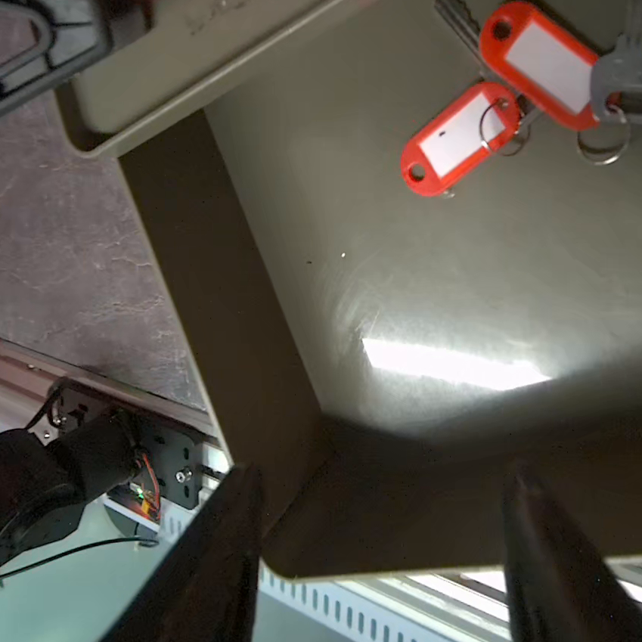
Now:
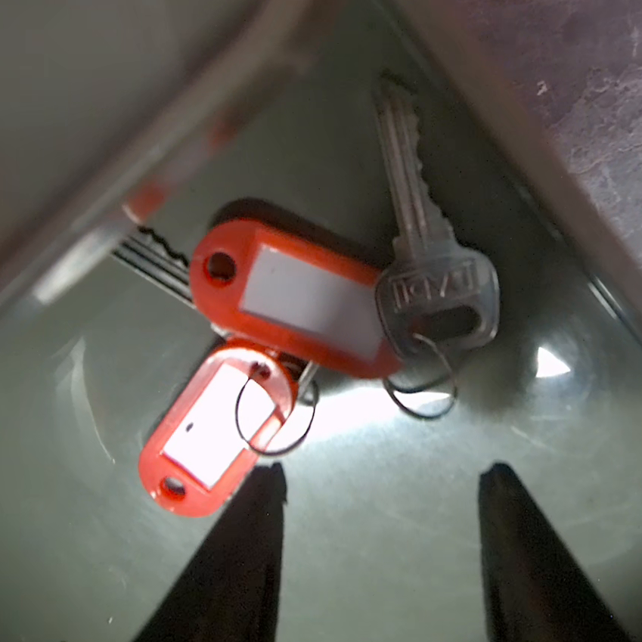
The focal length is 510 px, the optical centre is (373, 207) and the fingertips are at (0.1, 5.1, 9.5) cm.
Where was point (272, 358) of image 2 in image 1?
[513, 98]
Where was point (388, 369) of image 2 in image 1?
[585, 123]
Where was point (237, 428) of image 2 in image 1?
[473, 139]
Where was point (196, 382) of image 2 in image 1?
[457, 103]
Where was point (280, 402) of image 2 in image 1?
[507, 128]
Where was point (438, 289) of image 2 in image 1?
[635, 76]
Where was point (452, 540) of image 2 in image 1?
[583, 269]
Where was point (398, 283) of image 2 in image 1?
[610, 66]
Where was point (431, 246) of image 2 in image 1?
[641, 47]
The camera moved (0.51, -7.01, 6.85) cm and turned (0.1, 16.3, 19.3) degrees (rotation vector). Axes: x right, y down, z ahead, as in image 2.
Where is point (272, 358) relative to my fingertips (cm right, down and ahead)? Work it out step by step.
Match in image 1: (513, 98)
Lens distortion: small, but non-square pixels can throw off triangulation
Estimated depth ≈ 10.9 cm
Right of the camera ≈ -2.2 cm
Down from the camera ≈ 3.0 cm
From the fingertips = (right, down, depth) - fingertips = (-2.2, 3.0, 10.9) - (0.1, 5.1, 9.5) = (-2.3, -2.1, 1.4) cm
Is that point where the fingertips would close? no
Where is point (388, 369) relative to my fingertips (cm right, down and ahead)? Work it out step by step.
Match in image 1: (585, 123)
Lens distortion: small
Corrected for the turn = (585, 123) rotated by (-0.1, -16.3, -19.3) degrees = (396, 91)
Disparity in y = 91 - 369 = -278 px
Pixels from centre = 91 - 207 = -116 px
Depth = (focal length * move down - pixels from centre * move ahead) / disparity = (510 * (-7.01) - (-116) * 6.85) / (-278) = (-3575.1 - (-794.6)) / (-278) = -2780.5 / (-278) = 10.0 cm
Right of the camera ≈ 0.3 cm
Down from the camera ≈ 3.0 cm
From the fingertips = (right, down, depth) - fingertips = (0.3, 3.0, 10.0) - (0.1, 5.1, 9.5) = (0.2, -2.1, 0.5) cm
Is that point where the fingertips would close? maybe
